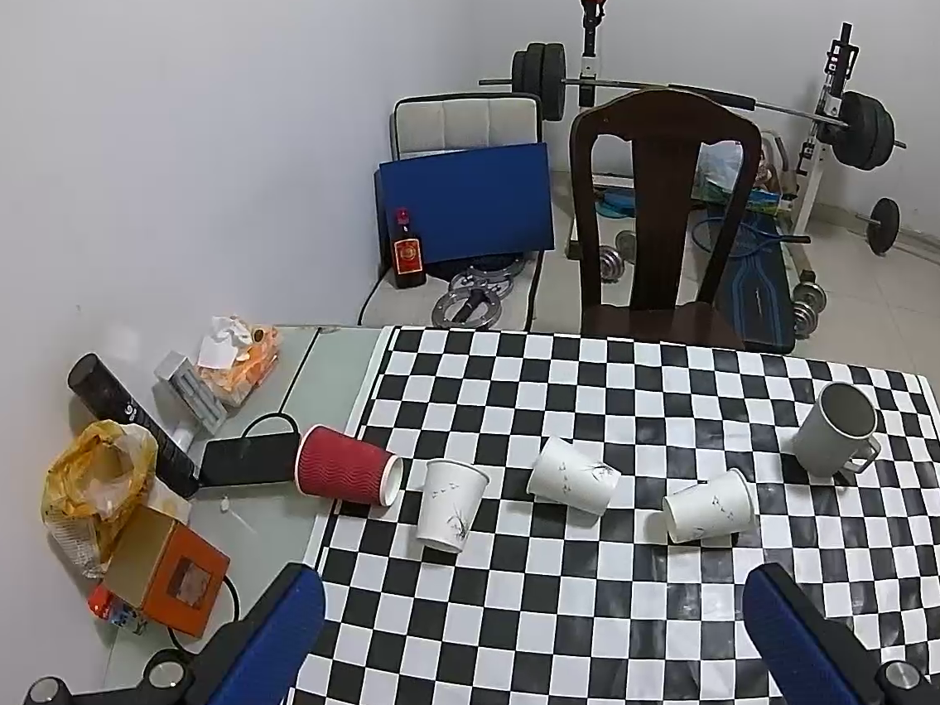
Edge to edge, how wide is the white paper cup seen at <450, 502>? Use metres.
Roughly 0.059 metres.
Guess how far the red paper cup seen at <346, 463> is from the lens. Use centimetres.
Roughly 55.3 centimetres.
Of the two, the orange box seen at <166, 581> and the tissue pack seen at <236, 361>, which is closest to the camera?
The orange box.
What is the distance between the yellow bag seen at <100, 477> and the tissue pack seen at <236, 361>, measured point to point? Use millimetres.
Roughly 307 millimetres.
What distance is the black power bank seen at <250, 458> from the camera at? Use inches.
Roughly 24.3 inches.
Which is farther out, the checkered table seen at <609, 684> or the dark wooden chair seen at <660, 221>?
The dark wooden chair.
